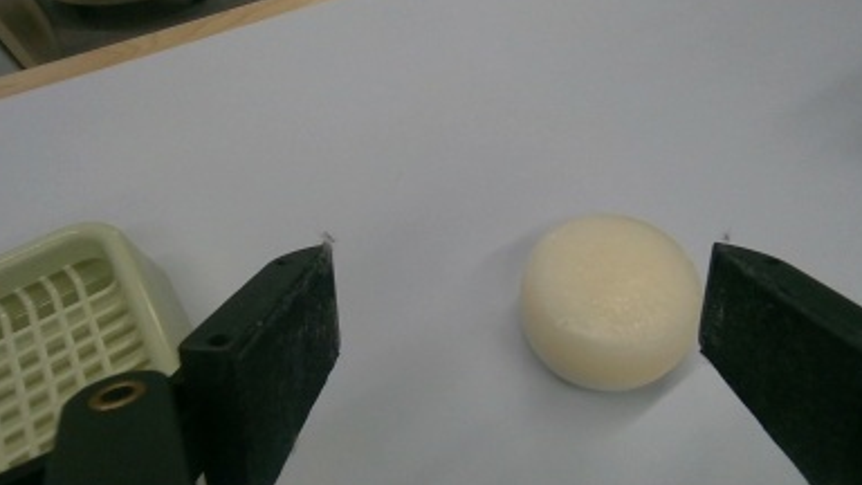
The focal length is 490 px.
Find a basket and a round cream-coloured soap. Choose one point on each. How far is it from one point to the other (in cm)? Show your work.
Basket: at (61, 335), depth ≈ 18.2 cm
Round cream-coloured soap: at (611, 302), depth ≈ 16.9 cm
Offset in the image plane ≈ 20.4 cm
Depth offset = 18.2 - 16.9 = 1.3 cm
Straight-line distance = √(offset in the image plane² + depth offset²) = √(20.4² + 1.3²) = 20.4 cm
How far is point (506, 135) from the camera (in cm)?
27.1
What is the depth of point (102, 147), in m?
0.268
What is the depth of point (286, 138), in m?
0.271
